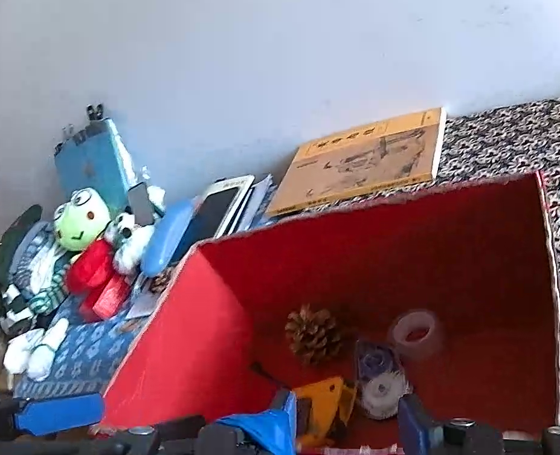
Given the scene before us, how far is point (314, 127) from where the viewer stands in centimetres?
72.5

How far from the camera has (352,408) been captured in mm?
304

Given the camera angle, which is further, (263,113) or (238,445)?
(263,113)

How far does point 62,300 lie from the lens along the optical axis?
0.880 m

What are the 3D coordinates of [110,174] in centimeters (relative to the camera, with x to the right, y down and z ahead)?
(-34.3, -11.4, 86.2)

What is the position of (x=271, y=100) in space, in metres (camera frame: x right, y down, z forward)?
(-0.018, -0.208, 0.720)

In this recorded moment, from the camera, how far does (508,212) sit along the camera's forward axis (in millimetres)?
257

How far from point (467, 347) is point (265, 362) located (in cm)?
18.9

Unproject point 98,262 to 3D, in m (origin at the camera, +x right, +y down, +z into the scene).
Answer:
(-0.316, 0.052, 0.735)

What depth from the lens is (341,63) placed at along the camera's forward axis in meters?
0.635

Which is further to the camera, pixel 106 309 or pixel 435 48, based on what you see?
pixel 106 309

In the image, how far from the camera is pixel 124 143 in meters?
0.899

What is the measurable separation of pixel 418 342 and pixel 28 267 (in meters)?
0.831

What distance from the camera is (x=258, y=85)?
71.1 centimetres

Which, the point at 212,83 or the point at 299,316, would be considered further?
the point at 212,83

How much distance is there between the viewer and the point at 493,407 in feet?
0.840

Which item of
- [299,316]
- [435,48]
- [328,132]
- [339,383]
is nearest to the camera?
[339,383]

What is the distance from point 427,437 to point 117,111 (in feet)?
2.946

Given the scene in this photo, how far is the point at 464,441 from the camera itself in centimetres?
7.4

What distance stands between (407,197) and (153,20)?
2.019 feet

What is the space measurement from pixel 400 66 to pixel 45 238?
77.1 centimetres

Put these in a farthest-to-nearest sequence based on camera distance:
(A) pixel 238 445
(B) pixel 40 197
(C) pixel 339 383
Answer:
(B) pixel 40 197 → (C) pixel 339 383 → (A) pixel 238 445

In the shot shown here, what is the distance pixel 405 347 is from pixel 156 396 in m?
0.194
